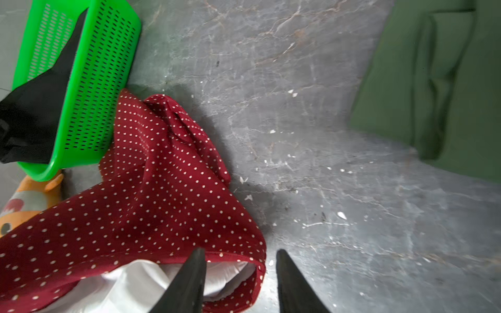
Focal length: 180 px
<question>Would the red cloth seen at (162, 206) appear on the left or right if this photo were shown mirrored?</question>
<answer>right</answer>
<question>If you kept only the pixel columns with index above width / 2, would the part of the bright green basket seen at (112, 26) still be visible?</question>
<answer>no</answer>
